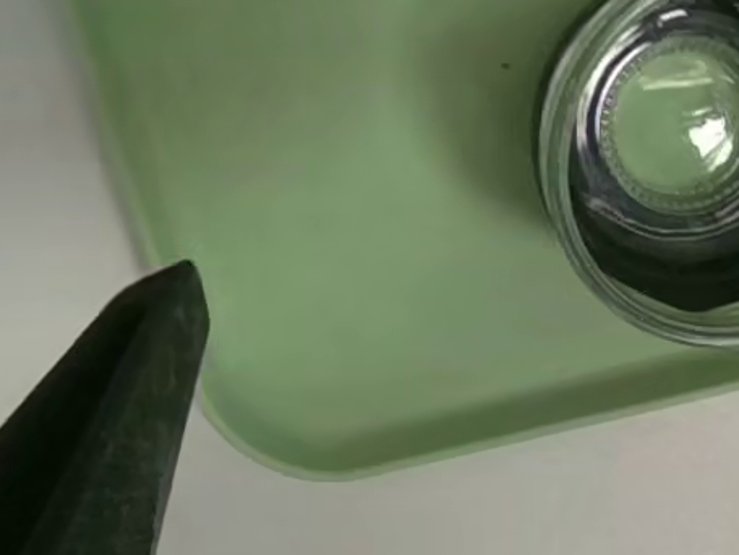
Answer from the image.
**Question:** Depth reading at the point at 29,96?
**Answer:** 9.7 inches

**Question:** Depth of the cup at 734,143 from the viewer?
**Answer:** 9.5 inches

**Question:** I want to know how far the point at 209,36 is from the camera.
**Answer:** 9.5 inches

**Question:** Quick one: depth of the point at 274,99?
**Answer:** 9.6 inches

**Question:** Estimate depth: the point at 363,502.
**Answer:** 10.7 inches

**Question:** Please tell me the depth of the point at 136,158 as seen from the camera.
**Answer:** 9.8 inches

